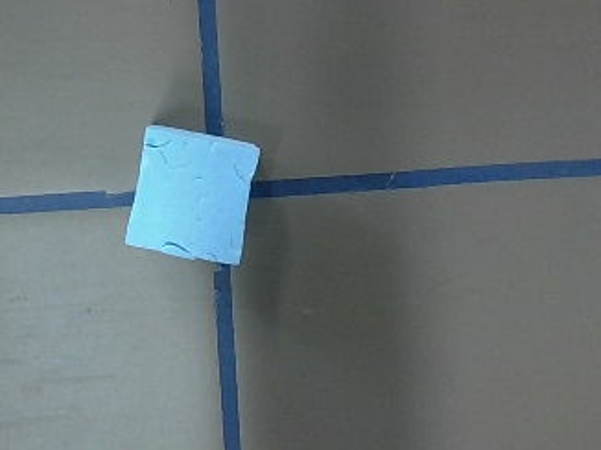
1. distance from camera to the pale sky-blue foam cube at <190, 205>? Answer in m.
0.430
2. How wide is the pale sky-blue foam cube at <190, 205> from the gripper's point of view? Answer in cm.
5.6
